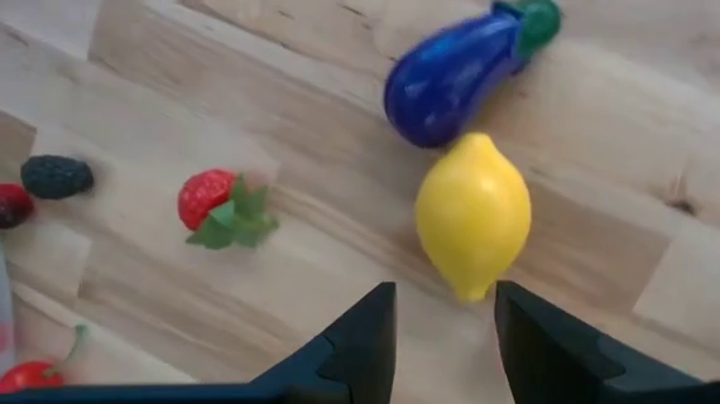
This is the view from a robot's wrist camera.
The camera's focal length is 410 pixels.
Operator: Suppose the frame gets spun around a half turn. Would the purple eggplant then be to the left or right of the dark berry?
Robot: left
Operator: To find the purple eggplant in the image after spotting the strawberry at <221, 202>, should I look left or right?
Robot: right
Operator: If this image were mirrored top-to-bottom, would the strawberry at <221, 202> then be to the right or left of the yellow lemon?
Robot: left
Operator: Suppose two copies of the yellow lemon slid sideways at the same speed in opposite directions. Which way, right or left, is the one that exits the photo first going?
Robot: right
Operator: Which has less clearance from the photo's bottom edge, the strawberry at <221, 202> or the purple eggplant?
Robot: the strawberry
Operator: From the camera's view, which side of the gripper, left or right, is the same side the dark berry is on?
Robot: left
